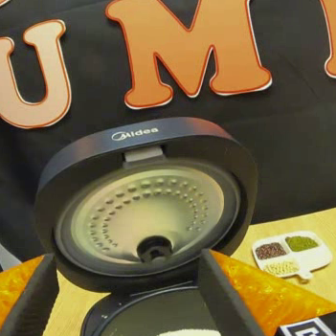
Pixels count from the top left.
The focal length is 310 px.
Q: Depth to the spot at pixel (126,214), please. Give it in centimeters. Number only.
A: 30.7
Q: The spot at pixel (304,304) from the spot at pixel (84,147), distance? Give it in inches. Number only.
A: 8.1
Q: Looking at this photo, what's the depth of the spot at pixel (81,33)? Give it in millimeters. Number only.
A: 657
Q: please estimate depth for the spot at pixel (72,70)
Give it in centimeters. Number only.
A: 69.8
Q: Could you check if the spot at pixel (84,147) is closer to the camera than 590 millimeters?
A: Yes
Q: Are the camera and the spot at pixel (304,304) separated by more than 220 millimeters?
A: No
